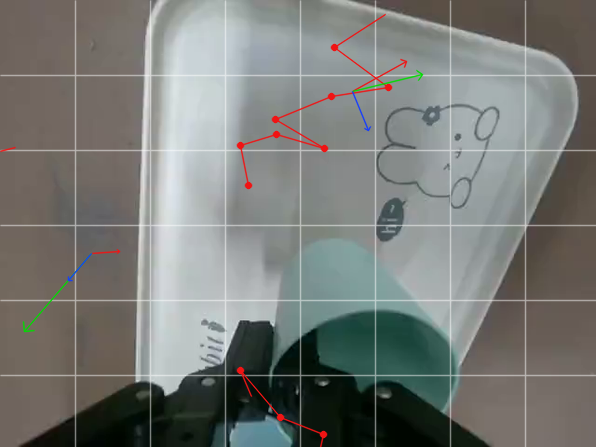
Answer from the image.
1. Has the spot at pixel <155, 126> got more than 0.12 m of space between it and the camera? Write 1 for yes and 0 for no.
1
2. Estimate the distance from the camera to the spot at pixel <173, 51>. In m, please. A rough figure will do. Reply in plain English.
0.17 m.
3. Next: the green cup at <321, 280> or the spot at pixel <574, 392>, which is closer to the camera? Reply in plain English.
It's the green cup at <321, 280>.
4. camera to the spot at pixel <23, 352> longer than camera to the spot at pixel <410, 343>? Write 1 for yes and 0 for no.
1
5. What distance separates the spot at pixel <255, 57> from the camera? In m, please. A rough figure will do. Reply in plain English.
0.17 m.
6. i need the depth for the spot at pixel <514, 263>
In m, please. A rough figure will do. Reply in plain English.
Close to 0.24 m.
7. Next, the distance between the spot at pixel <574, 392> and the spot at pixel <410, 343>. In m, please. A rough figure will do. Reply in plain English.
Just about 0.23 m.
